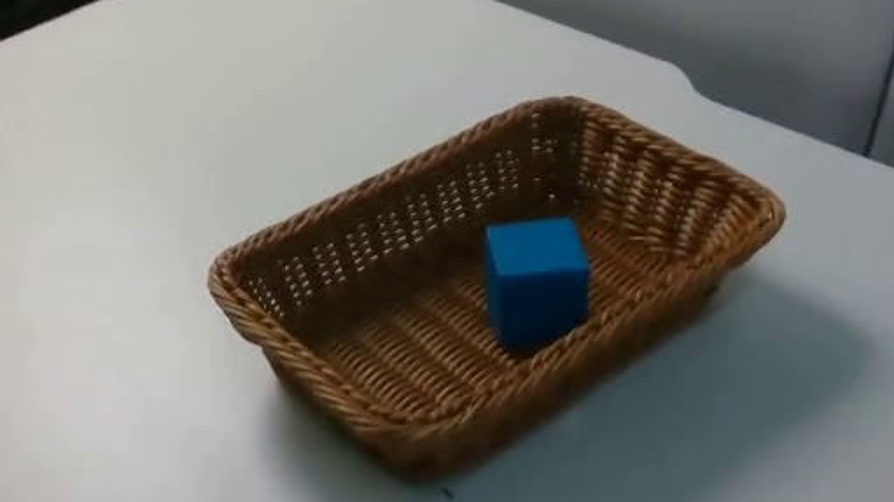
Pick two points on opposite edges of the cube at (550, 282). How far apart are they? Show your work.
True size ≈ 5.8 cm
Opposite edges: (485, 290), (587, 278)
Size in pixels = √((587 - 485)² + (290 - 278)²) = 103 px
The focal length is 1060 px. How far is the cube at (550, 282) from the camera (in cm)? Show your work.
Depth = focal length · true size / size in pixels = 1060 · 5.8 / 103 = 59.7 cm
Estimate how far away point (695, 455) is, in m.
0.549
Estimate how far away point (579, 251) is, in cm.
58.5
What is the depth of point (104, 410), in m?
0.602
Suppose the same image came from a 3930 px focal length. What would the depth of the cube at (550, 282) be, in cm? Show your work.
Depth = focal length · true size / size in pixels = 3930 · 5.8 / 103 = 221.3 cm
